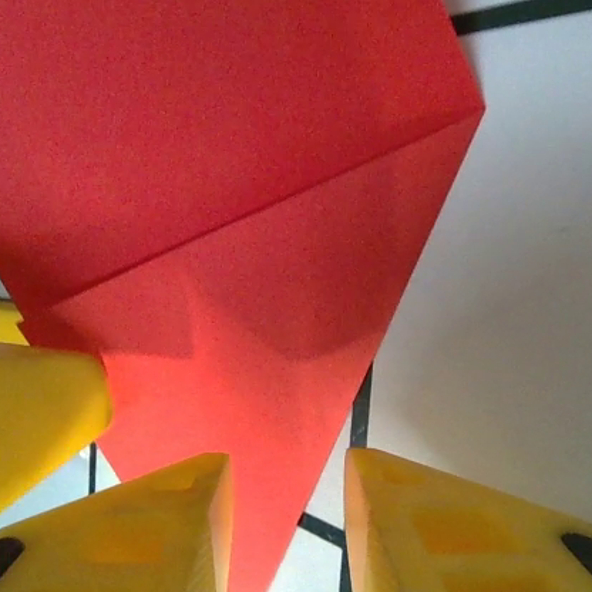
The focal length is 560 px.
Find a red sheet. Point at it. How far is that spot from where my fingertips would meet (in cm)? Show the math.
Where the fingertips would meet: at (286, 480), depth ≈ 9.3 cm
Red sheet: at (197, 135), depth ≈ 10.4 cm
Ahead = object depth - fingertip depth = 10.4 - 9.3 = 1.1 cm
Right of the fingertips ≈ -1.6 cm
Down from the fingertips ≈ -6.0 cm
Distance = √(ahead² + right² + down²) = √(1.1² + (-1.6)² + (-6.0)²) = 6.3 cm
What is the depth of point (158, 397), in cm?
11.8
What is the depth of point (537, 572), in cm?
5.7
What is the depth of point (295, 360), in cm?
11.3
